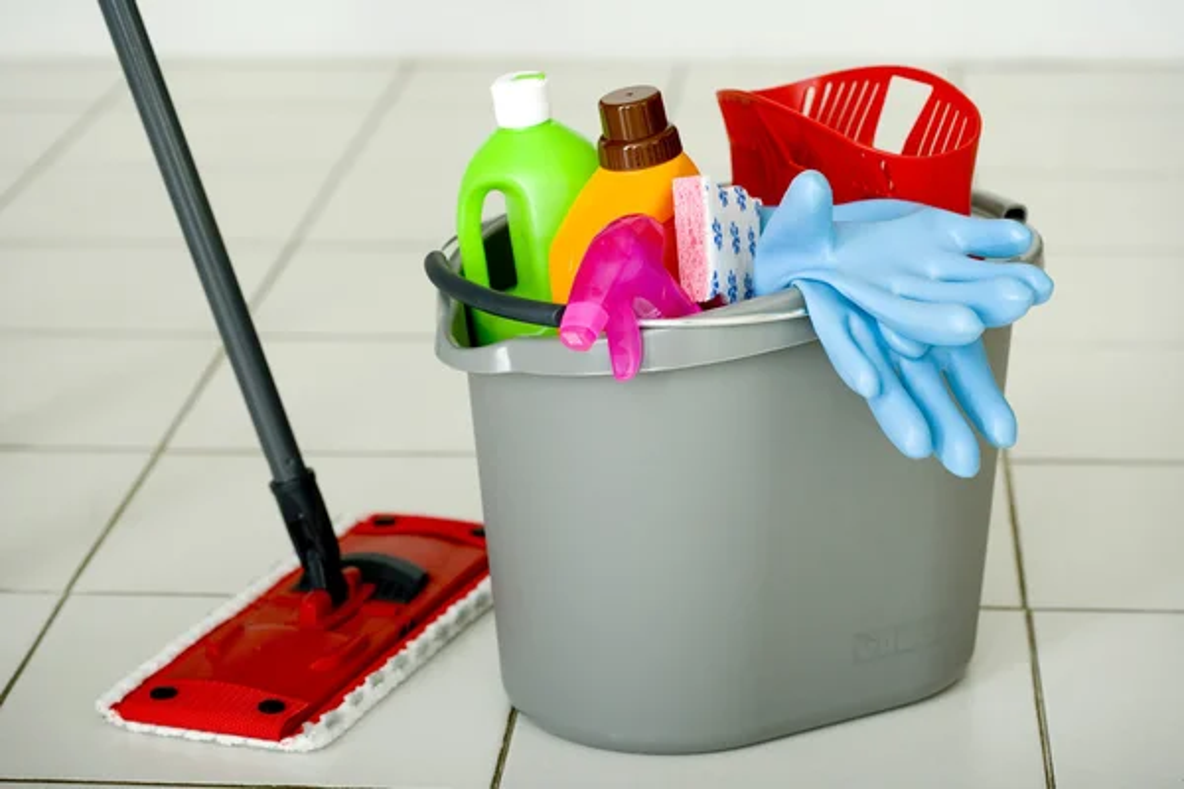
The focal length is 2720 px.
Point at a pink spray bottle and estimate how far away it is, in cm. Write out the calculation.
Location: (622, 290)
Edge pixels: (612, 373), (646, 215)
Size in the image = sqrt((646 - 612)^2 + (373 - 215)^2) = 162 px
Physical size: about 9.9 cm
Depth = focal length * physical size / size in the image = 2720 * 9.9 / 162 = 166.2 cm
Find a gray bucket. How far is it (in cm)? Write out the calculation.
Location: (715, 531)
Edge pixels: (484, 478), (975, 596)
Size in the image = sqrt((975 - 484)^2 + (596 - 478)^2) = 505 px
Physical size: about 33.5 cm
Depth = focal length * physical size / size in the image = 2720 * 33.5 / 505 = 180.4 cm
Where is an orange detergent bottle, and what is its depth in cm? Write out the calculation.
Location: (624, 180)
Edge pixels: (563, 302), (660, 91)
Size in the image = sqrt((660 - 563)^2 + (302 - 91)^2) = 232 px
Physical size: about 14.7 cm
Depth = focal length * physical size / size in the image = 2720 * 14.7 / 232 = 172.3 cm
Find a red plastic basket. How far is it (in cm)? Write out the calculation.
Location: (849, 137)
Edge pixels: (725, 127), (977, 148)
Size in the image = sqrt((977 - 725)^2 + (148 - 127)^2) = 253 px
Physical size: about 17.2 cm
Depth = focal length * physical size / size in the image = 2720 * 17.2 / 253 = 184.9 cm
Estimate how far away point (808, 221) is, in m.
1.689
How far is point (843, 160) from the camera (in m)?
1.813
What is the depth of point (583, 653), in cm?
184.8
